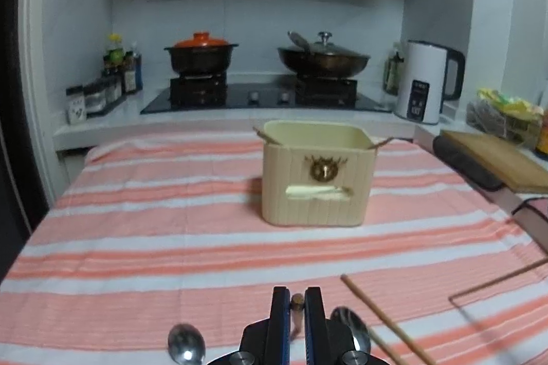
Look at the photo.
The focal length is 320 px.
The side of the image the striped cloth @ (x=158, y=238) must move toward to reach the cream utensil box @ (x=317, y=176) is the right.
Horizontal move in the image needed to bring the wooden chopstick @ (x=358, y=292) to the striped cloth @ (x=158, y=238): left.
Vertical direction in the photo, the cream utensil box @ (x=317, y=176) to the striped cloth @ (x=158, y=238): down.
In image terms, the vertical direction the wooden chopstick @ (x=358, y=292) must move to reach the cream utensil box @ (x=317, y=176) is up.
